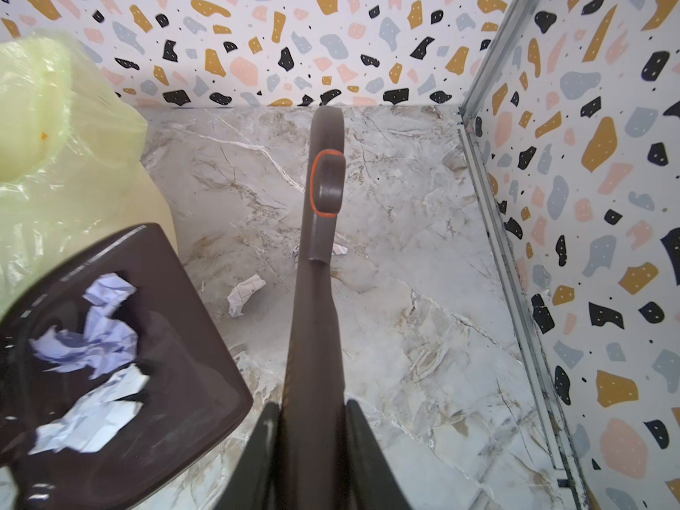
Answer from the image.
I need the depth offset of the spot at 260,86 relative to the spot at 333,395, please. Report lengths in centimetres. Return JSON.
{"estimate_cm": 53.1}
What's the straight distance from the spot at 196,326 over to the spot at 157,169, in centimetres? Return JSON.
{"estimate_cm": 47.2}
Which of the spot at 157,169 or the spot at 243,455 is the shorter distance from the camera? Return JSON.
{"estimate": "spot at 243,455"}
Compute the depth difference, the spot at 102,171 minus the spot at 196,326. Report lengths in centimetres. Return JSON.
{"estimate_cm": 4.3}
How far does the camera sit from the spot at 437,27, in centimetres? Return JSON.
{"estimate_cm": 54.8}
Give me the direct distance from the spot at 260,86 to the spot at 243,455. Report lengths in centimetres. Return JSON.
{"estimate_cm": 69.1}
